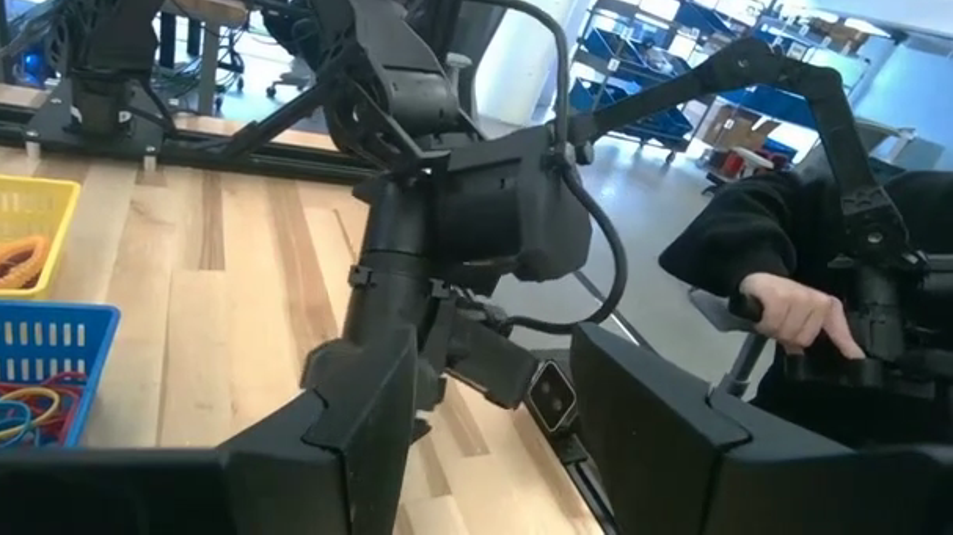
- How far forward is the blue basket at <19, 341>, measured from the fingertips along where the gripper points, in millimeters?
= 167
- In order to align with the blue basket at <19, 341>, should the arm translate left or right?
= left
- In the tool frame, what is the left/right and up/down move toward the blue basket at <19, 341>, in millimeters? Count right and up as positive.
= [-270, -94]
